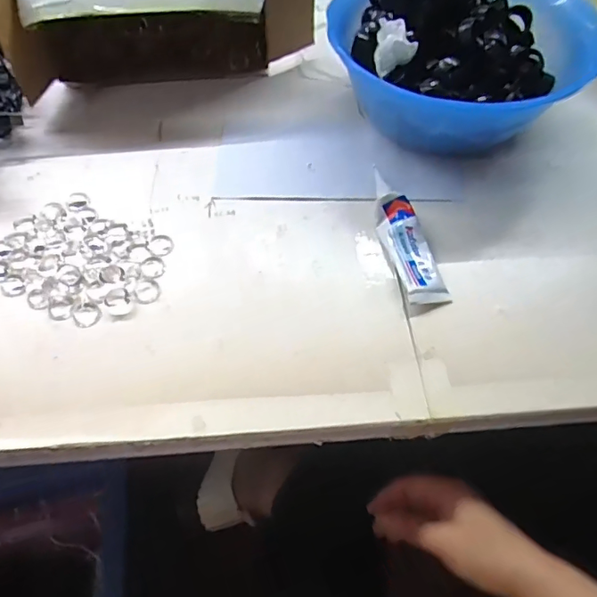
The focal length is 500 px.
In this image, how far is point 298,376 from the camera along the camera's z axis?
0.381 m

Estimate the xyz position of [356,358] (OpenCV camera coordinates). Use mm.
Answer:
(44, 46, 386)

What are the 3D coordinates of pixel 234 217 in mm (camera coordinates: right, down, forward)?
(-59, -74, 462)

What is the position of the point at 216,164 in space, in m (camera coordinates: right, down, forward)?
(-0.082, -0.134, 0.498)

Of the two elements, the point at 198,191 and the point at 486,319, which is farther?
the point at 198,191

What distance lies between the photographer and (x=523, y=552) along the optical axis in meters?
0.359

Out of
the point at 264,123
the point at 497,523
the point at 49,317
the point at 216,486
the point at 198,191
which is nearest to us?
the point at 497,523

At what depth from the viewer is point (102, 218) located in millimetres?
457

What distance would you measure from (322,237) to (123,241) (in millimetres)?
177

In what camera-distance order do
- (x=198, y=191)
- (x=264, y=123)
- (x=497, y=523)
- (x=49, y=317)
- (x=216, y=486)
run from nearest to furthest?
(x=497, y=523)
(x=49, y=317)
(x=198, y=191)
(x=264, y=123)
(x=216, y=486)

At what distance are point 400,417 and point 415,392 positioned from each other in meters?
0.023

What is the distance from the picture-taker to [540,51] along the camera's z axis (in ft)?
1.648

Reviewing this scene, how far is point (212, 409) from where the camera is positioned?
36.6 centimetres

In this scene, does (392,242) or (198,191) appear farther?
(198,191)

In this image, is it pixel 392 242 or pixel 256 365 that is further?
pixel 392 242

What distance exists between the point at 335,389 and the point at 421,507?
120 millimetres

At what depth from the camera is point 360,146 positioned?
49.2cm

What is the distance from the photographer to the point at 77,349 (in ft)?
1.288

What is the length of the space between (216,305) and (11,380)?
0.166m

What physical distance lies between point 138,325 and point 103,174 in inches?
7.16

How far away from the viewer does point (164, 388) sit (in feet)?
1.229

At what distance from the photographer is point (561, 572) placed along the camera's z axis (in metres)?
0.351

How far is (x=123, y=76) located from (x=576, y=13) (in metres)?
0.475
